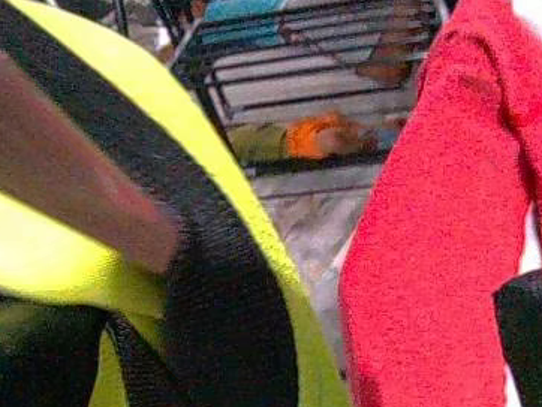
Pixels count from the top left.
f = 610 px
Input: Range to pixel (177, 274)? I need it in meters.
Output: It's about 0.080 meters away.
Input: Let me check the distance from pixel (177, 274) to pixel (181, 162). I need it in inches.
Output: Somewhere around 0.6 inches.
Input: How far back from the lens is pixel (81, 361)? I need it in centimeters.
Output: Approximately 8.5 centimeters.
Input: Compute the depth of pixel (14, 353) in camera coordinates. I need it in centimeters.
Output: Roughly 6.9 centimeters.
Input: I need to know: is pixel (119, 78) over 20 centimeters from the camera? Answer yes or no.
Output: no
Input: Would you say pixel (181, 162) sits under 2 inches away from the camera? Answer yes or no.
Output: no
